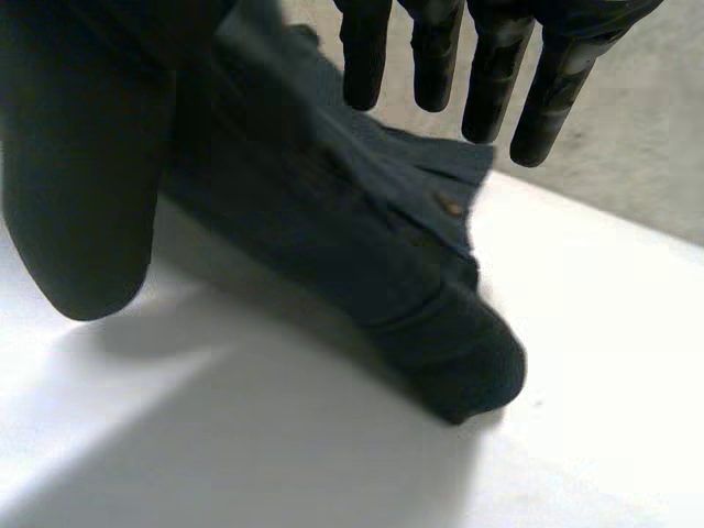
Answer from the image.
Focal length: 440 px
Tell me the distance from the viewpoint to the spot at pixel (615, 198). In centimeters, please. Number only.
56.0
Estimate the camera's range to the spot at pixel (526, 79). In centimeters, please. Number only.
56.3
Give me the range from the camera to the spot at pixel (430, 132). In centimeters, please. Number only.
63.2
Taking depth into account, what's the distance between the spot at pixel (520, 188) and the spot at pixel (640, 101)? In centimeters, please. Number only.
16.8
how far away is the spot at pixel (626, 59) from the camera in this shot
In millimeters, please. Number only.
515
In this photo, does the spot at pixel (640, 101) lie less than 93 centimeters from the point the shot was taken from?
Yes
